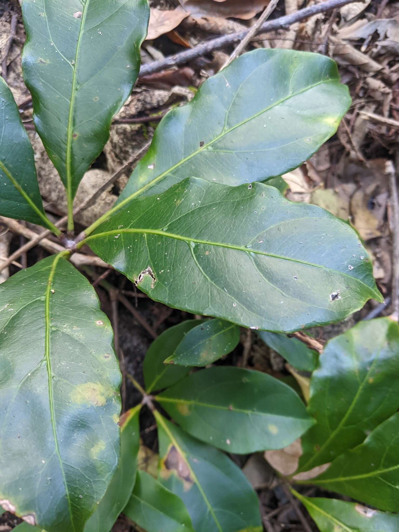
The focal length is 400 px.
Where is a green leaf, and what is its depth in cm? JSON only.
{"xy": [239, 256], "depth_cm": 20.8}
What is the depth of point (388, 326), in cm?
28.0
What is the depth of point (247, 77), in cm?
26.5
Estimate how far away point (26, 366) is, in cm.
20.3
